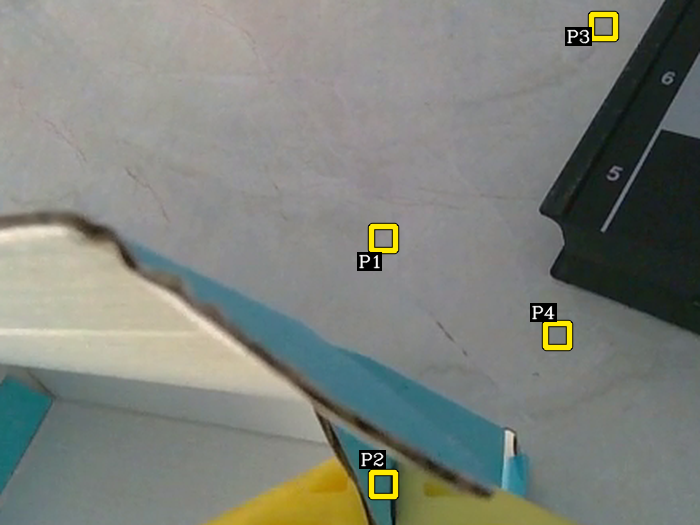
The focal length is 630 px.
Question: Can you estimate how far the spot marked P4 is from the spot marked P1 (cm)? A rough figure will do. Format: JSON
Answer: {"result_cm": 8}

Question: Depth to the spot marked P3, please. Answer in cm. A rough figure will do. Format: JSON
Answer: {"result_cm": 26}

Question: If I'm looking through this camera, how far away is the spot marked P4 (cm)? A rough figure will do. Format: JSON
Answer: {"result_cm": 20}

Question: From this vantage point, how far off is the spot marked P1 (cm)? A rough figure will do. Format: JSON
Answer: {"result_cm": 25}

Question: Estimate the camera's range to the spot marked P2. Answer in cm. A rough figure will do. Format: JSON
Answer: {"result_cm": 8}

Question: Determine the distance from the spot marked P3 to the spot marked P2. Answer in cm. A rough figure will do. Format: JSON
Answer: {"result_cm": 25}

